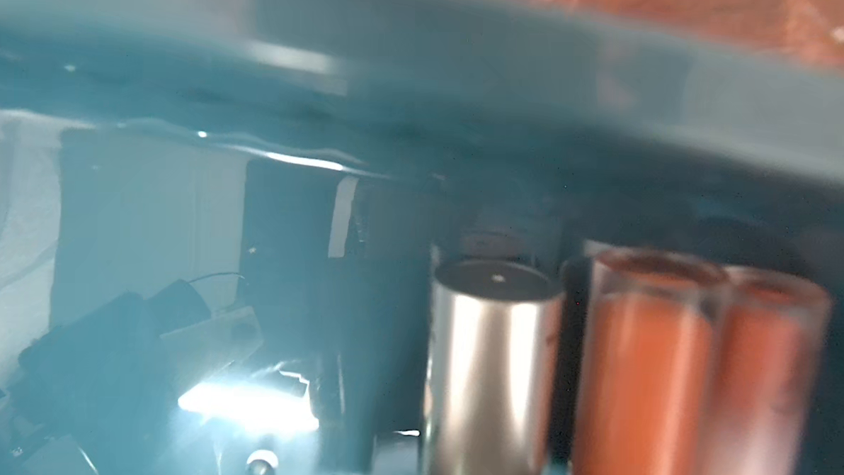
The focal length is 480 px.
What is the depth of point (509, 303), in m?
0.07
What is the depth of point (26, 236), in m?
0.09
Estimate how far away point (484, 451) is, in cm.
8.0
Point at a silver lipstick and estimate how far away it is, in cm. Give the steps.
Location: (486, 396)
Opposite edges: (421, 455), (545, 463)
Size in pixels = √((545 - 421)² + (463 - 455)²) = 124 px
Physical size ≈ 2.2 cm
Depth = focal length · physical size / size in pixels = 480 · 2.2 / 124 = 8.5 cm
